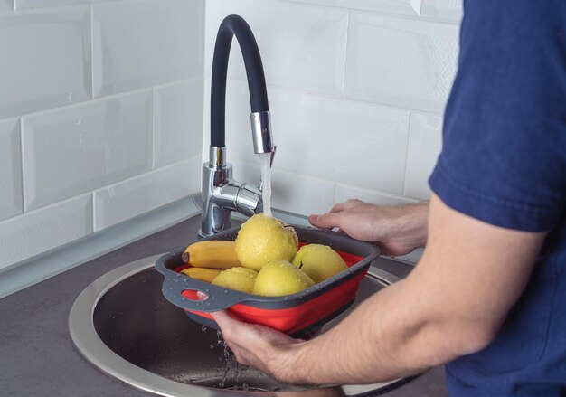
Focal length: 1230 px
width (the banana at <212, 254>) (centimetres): 3.9
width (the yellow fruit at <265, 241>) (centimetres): 8.5
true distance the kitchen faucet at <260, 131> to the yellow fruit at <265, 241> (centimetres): 18.1
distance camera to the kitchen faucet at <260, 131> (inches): 71.3
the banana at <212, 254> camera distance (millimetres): 1728
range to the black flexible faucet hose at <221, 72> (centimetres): 190.7
